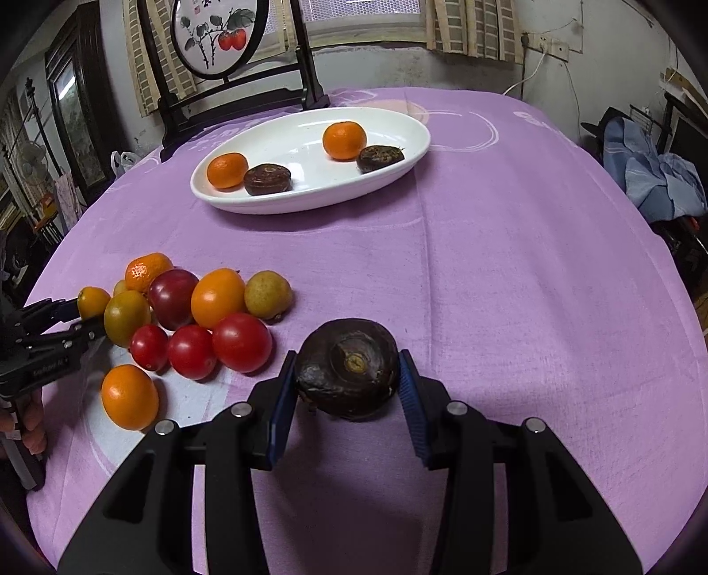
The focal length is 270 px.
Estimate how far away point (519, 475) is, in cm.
5.1
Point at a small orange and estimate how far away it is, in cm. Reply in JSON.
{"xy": [345, 138], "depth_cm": 23.7}
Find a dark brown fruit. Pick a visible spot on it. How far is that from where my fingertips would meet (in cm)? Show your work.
Where the fingertips would meet: at (352, 364), depth ≈ 12.9 cm
Dark brown fruit: at (348, 360), depth ≈ 10.3 cm
Ahead = object depth - fingertip depth = 10.3 - 12.9 = -2.6 cm
Right of the fingertips ≈ -0.2 cm
Down from the fingertips ≈ -0.9 cm
Distance = √(ahead² + right² + down²) = √((-2.6)² + (-0.2)² + (-0.9)²) = 2.8 cm
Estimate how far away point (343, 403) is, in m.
0.097
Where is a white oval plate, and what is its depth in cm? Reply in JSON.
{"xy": [288, 140], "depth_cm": 31.6}
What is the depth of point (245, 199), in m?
0.175
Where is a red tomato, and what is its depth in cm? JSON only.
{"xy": [242, 340], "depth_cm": 11.9}
